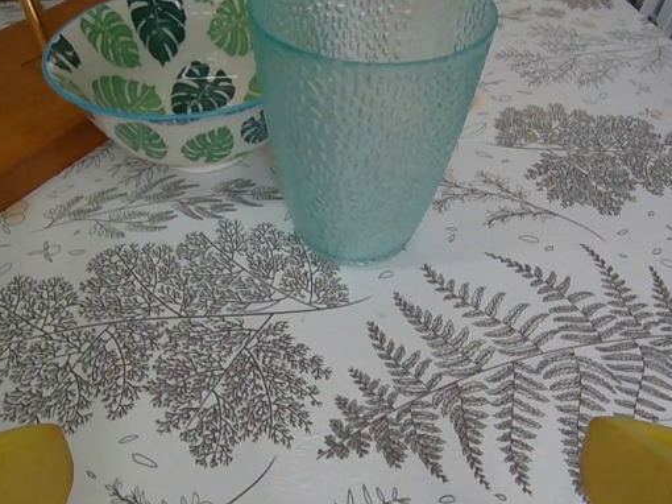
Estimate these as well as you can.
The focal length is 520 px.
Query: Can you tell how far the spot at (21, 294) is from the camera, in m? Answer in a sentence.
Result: The depth is 0.201 metres.
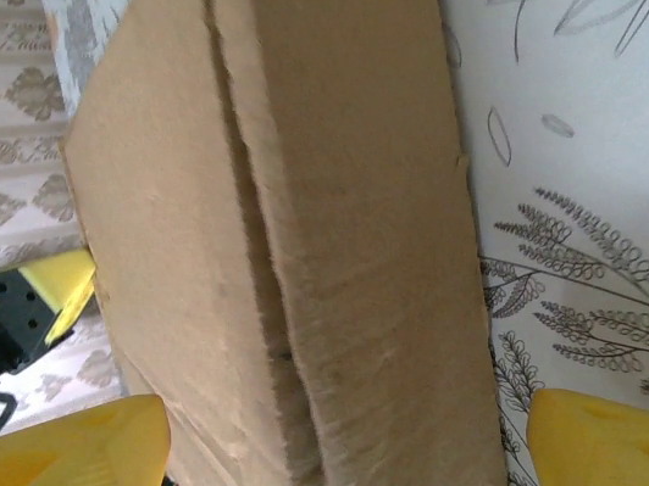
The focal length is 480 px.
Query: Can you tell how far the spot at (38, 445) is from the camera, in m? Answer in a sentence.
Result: The depth is 0.074 metres.
